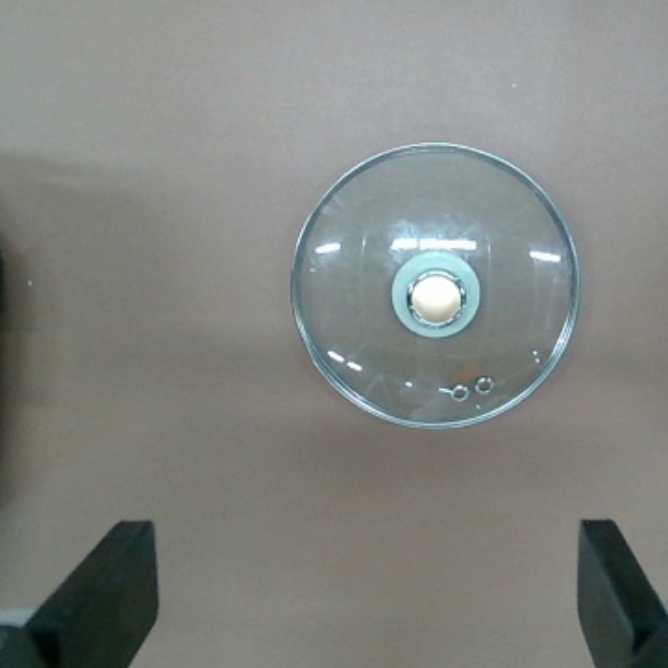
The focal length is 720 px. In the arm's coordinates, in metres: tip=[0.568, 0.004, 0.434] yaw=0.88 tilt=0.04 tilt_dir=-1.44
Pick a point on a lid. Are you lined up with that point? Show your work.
Lid: at (435, 261)
Spot straight below the gripper: (417, 283)
Gap right in the picture ≈ 0.014 m
Gap up in the picture ≈ 0.014 m
Picture right, in the arm's axes = (cos(yaw), sin(yaw)) = (cos(0.88), sin(0.88)) = (0.637, 0.771)
Picture up, in the arm's axes = (-sin(yaw), cos(yaw)) = (-0.771, 0.637)
Move = gap right × picture right + gap up × picture up = 0.014 × (0.637, 0.771) + 0.014 × (-0.771, 0.637) = (-0.002, 0.020) m
Target = tip + move = (0.568, 0.004) + (-0.002, 0.020) = (0.566, 0.024) m
Distance to move = √((-0.002)² + 0.020²) = 0.02010 m
Lined up (within 0.02 m)? 0.02010 ≥ 0.02, so no
